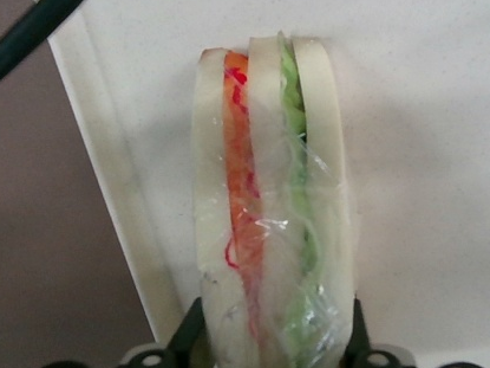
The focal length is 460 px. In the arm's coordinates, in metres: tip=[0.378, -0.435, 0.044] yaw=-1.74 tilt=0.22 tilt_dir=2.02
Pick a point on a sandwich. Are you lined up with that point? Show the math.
Sandwich: pixel (270, 238)
Where the gripper would land: (279, 319)
Error right in the picture ≈ 0.005 m
Error up in the picture ≈ 0.043 m
Picture right, in the arm's axes = (cos(yaw), sin(yaw)) = (cos(-1.74), sin(-1.74)) = (-0.168, -0.986)
Picture up, in the arm's axes = (-sin(yaw), cos(yaw)) = (0.986, -0.168)
Move = error right · picture right + error up · picture up = 0.005 · (-0.168, -0.986) + 0.043 · (0.986, -0.168) = (0.042, -0.012) m
Target = tip + move = (0.378, -0.435) + (0.042, -0.012) = (0.420, -0.447) m
Length of the move = √(0.042² + (-0.012)²) = 0.044 m
Lined up (within 0.02 m)? 0.044 ≥ 0.02, so no
